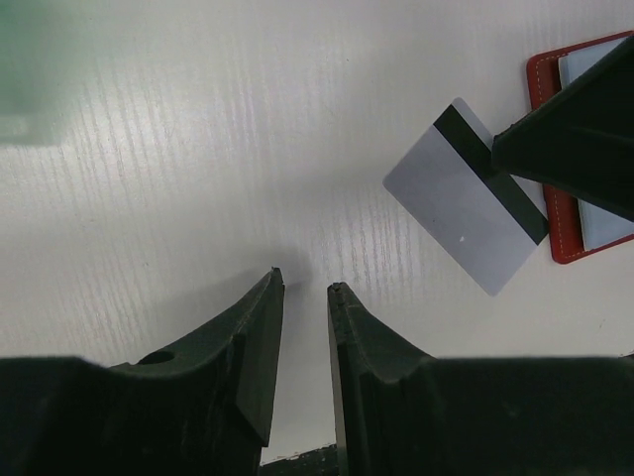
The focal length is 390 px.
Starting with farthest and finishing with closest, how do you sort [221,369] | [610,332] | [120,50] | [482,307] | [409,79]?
[610,332] > [482,307] > [409,79] > [120,50] > [221,369]

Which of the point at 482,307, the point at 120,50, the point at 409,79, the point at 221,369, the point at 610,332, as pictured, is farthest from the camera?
the point at 610,332

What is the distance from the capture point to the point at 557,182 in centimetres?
14.9

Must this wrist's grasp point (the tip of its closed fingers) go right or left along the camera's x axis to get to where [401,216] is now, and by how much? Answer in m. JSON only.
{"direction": "right", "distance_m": 0.044}

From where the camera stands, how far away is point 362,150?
16.8cm

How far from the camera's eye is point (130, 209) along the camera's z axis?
149mm

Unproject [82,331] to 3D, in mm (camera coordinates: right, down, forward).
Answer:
(-94, 35, 152)

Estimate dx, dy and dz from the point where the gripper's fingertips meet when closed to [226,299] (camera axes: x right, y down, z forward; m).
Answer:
(-0.033, 0.005, 0.015)

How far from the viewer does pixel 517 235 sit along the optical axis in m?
0.194

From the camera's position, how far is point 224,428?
0.080 m

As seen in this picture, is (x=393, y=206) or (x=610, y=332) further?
(x=610, y=332)

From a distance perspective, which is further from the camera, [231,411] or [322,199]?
[322,199]

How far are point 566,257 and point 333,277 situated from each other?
124 mm

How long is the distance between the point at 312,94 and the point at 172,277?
0.308 feet

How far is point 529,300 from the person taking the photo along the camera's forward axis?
0.662 feet

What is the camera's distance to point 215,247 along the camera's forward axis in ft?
0.523

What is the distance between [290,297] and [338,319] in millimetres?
63

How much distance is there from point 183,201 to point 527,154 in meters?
0.139

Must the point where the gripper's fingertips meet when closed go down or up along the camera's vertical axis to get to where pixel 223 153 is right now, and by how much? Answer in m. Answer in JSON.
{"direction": "up", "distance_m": 0.054}

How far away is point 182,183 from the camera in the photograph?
6.00 inches

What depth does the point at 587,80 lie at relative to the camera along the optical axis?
0.406 feet

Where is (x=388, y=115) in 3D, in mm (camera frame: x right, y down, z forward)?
(30, -55, 168)

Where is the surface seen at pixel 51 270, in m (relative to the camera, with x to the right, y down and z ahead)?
(-0.102, 0.010, 0.146)

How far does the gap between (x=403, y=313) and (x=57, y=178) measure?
155 millimetres

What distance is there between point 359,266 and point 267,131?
0.231 feet

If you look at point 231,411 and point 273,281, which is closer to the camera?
point 231,411

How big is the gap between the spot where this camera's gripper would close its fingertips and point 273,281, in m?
0.012
